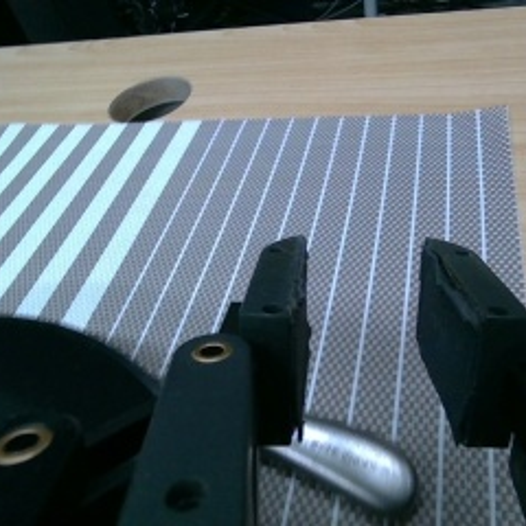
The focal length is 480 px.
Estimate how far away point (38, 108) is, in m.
0.291
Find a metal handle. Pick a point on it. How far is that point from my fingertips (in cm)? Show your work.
Where the fingertips would meet: at (362, 291), depth ≈ 11.2 cm
Metal handle: at (356, 465), depth ≈ 12.3 cm
Ahead = object depth - fingertip depth = 12.3 - 11.2 = 1.1 cm
Right of the fingertips ≈ -0.1 cm
Down from the fingertips ≈ 4.6 cm
Straight-line distance = √(ahead² + right² + down²) = √(1.1² + (-0.1)² + 4.6²) = 4.7 cm
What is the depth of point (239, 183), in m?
0.214
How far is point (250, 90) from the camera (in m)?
0.265
